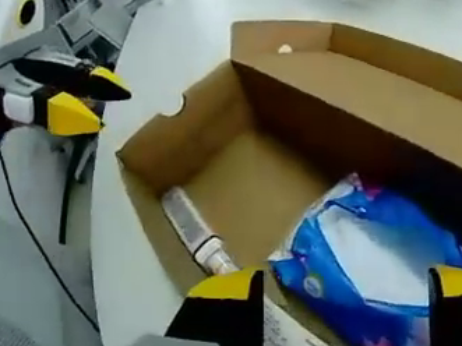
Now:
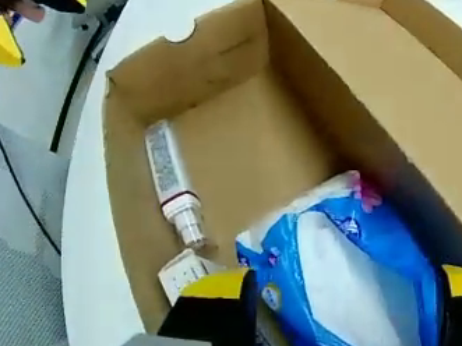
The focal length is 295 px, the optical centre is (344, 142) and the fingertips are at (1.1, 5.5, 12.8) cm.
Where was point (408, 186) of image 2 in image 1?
[405, 166]
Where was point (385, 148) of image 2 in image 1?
[378, 144]
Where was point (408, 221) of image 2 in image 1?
[409, 193]
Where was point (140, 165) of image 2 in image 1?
[166, 226]
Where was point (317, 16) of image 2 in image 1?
[284, 65]
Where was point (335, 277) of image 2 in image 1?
[364, 252]
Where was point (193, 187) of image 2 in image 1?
[216, 231]
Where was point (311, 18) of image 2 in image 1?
[281, 68]
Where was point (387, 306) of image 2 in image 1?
[417, 260]
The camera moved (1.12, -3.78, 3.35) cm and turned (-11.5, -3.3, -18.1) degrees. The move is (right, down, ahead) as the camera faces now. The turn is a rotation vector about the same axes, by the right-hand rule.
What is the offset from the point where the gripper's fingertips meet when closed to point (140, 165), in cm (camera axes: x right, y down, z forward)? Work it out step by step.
Same point in image 1: (166, 226)
Lens distortion: large, but it has little effect on this depth
Without the rotation = (166, 226) rotated by (11.5, 3.3, 18.1) degrees = (184, 111)
Parallax in y = 111 - 165 = -54 px
Pixels from centre = 111 - 142 = -31 px
Depth = (focal length * move down - pixels from centre * move ahead) / parallax = (295 * (-3.78) - (-31) * 3.35) / (-54) = (-1115.1 - (-103.85)) / (-54) = -1011.25 / (-54) = 18.7 cm
Right of the camera: about -15.7 cm
Down from the camera: about 1.8 cm
Offset = (right, down, depth) - fingertips = (-15.7, 1.8, 18.7) - (1.1, 5.5, 12.8) = (-16.8, -3.7, 5.9) cm
Between the fingers? no
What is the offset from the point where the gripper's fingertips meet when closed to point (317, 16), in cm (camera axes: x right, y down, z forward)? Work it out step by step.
Same point in image 1: (284, 65)
Lens distortion: too large to triangulate
Depth by eye: about 21.8 cm
Right of the camera: about -2.1 cm
Down from the camera: about -10.0 cm
Offset = (right, down, depth) - fingertips = (-2.1, -10.0, 21.8) - (1.1, 5.5, 12.8) = (-3.2, -15.5, 9.0) cm
Between the fingers? no
